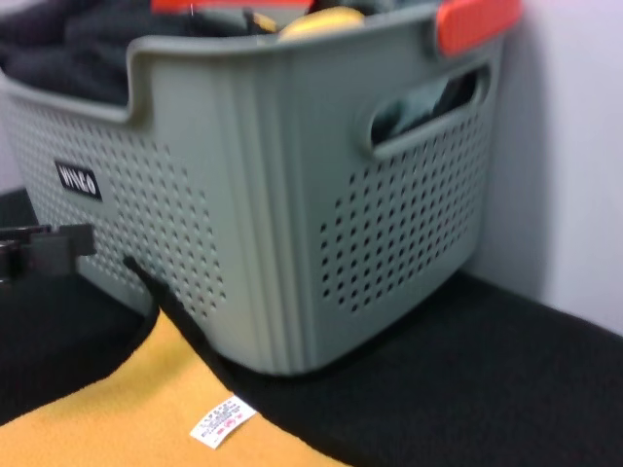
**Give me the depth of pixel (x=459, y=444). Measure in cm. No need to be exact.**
around 30 centimetres

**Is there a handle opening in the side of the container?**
Yes, there is a handle opening near the top of its right side.

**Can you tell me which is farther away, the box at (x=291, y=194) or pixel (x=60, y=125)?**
pixel (x=60, y=125)

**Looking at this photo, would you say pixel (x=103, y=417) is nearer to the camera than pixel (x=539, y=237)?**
yes

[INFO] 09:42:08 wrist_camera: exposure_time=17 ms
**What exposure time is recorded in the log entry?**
The recorded exposure time is 17 ms.

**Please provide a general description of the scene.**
A perforated plastic container filled with assorted items stands on a dark fabric surface beside a pale wall. Part of the surface in the foreground is orange-yellow, with a small white printed tag lying on it. A dark object, possibly part of the gripper, enters from the left edge.

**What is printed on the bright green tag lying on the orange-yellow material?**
The tag is white, with small illegible print.

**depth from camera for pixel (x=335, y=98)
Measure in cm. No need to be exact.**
around 27 centimetres

